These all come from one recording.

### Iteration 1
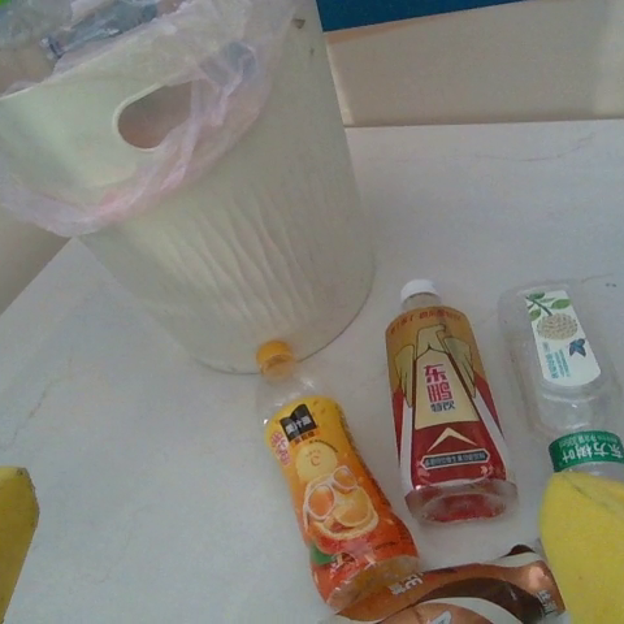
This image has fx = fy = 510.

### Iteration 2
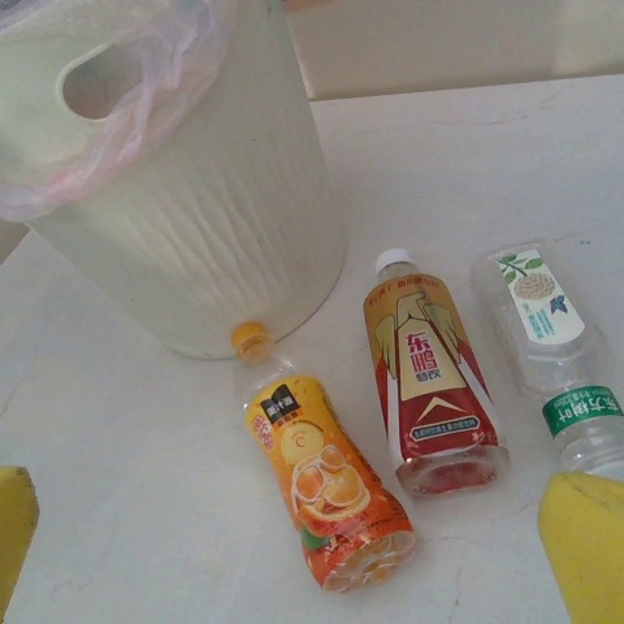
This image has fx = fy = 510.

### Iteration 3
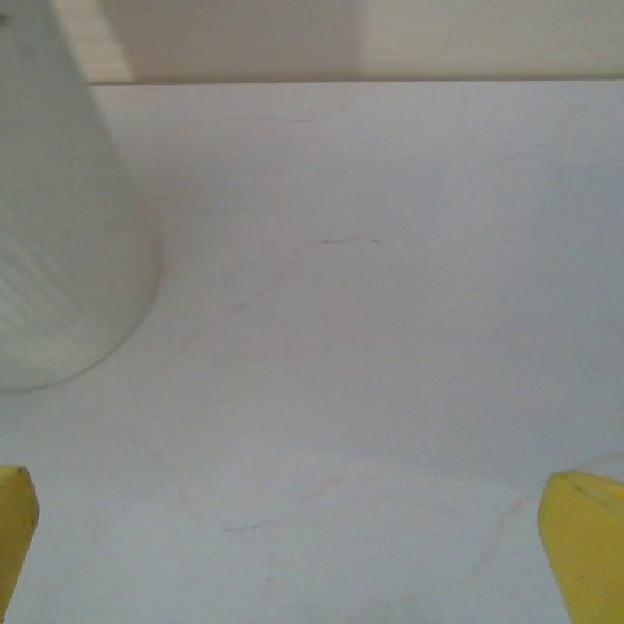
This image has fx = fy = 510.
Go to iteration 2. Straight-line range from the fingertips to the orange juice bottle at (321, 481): twenty-two centimetres.
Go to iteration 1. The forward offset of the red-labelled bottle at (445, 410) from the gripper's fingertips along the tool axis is nineteen centimetres.
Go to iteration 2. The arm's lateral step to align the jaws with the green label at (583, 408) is seventeen centimetres right.
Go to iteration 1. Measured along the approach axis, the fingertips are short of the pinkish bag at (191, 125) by twenty-two centimetres.
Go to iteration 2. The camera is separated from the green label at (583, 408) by twenty-eight centimetres.
